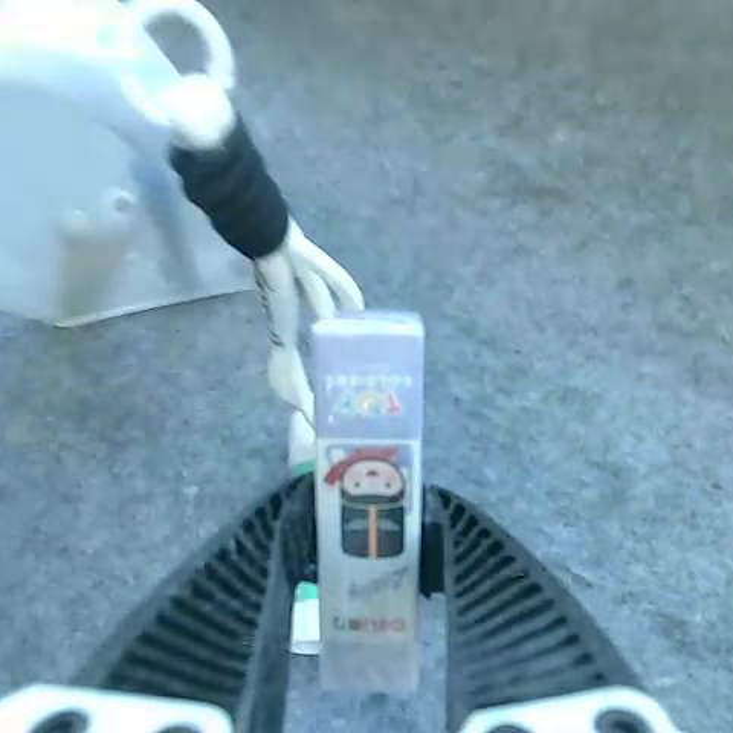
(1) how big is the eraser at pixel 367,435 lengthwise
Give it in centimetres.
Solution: 6.5
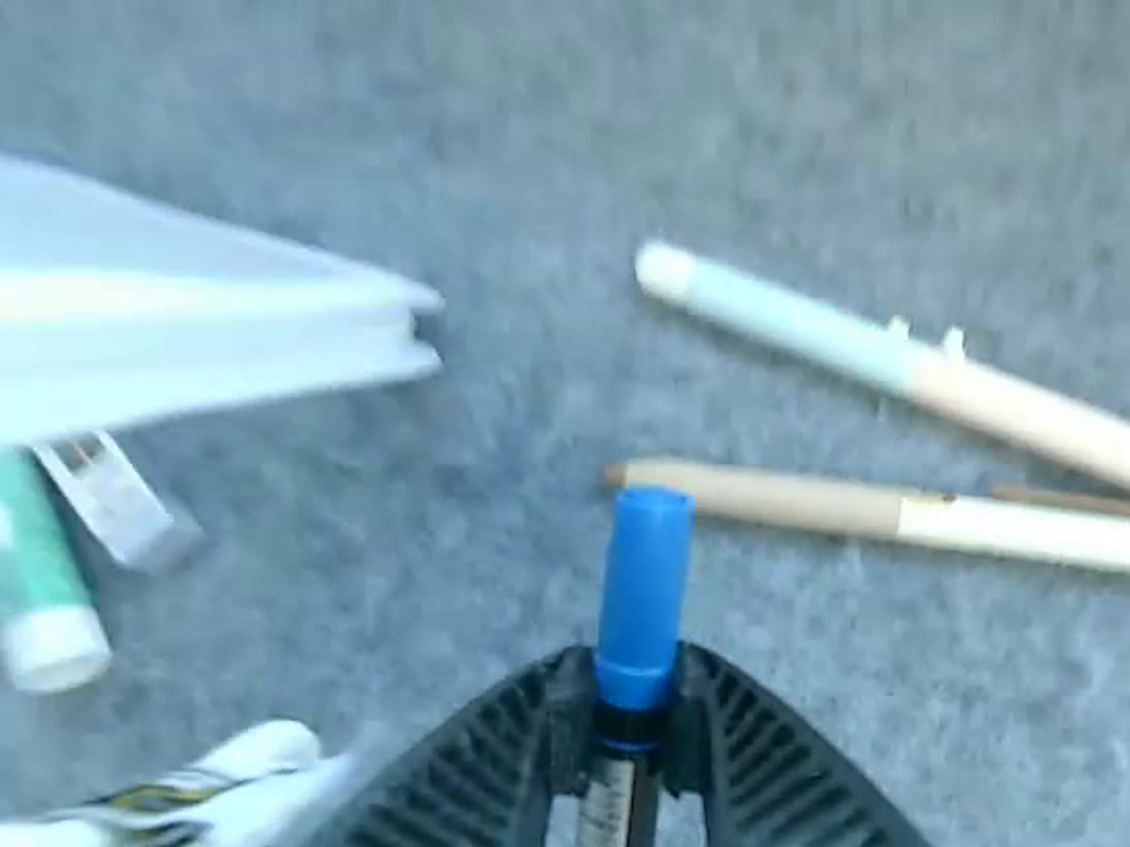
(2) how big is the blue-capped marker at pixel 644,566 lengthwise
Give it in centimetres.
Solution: 2.9
